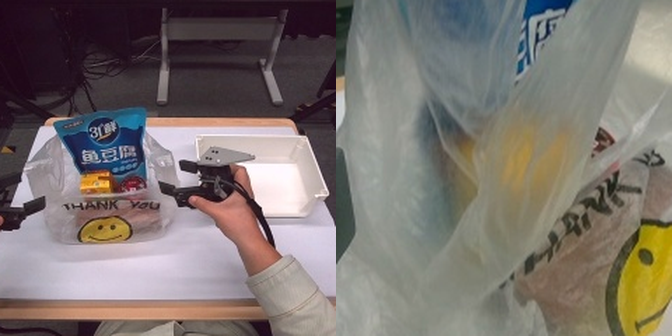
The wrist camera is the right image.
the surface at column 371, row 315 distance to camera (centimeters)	22.5
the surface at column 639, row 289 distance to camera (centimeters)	22.6
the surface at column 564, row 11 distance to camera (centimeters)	27.4
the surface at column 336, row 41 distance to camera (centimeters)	196.3
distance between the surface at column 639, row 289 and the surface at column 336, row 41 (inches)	82.9
